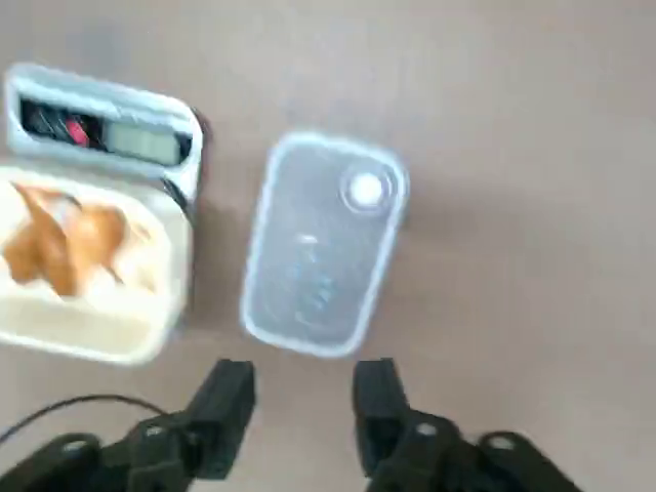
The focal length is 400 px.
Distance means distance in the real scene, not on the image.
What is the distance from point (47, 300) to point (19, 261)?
0.127 feet

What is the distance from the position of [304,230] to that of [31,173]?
0.19 meters

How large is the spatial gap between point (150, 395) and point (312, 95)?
1.071 feet

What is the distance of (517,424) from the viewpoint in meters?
0.38

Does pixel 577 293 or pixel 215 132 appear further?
pixel 577 293

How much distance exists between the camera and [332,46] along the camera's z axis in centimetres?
29.2

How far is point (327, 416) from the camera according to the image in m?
0.39

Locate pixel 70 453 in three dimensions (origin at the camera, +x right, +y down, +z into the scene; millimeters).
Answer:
(-57, 45, 86)

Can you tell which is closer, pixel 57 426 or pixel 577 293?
pixel 577 293

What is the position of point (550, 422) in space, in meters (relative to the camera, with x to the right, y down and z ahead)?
(0.212, 0.167, 0.380)

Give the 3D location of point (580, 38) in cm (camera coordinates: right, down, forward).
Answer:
(17.8, -15.2, 28.1)

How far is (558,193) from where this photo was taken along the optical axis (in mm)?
314

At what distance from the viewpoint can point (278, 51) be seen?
29.5 centimetres

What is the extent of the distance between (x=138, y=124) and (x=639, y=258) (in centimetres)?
41.6

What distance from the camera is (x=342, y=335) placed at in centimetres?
36.2

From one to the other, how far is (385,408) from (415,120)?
9.78 inches

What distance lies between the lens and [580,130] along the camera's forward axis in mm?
299

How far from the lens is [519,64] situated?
28.8cm

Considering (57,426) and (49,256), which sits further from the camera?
(57,426)

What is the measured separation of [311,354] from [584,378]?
254mm

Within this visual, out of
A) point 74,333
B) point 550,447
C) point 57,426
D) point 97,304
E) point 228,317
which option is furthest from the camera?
point 57,426

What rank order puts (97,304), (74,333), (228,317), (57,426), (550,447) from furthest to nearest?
1. (57,426)
2. (550,447)
3. (228,317)
4. (97,304)
5. (74,333)

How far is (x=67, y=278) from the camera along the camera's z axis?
0.989 feet
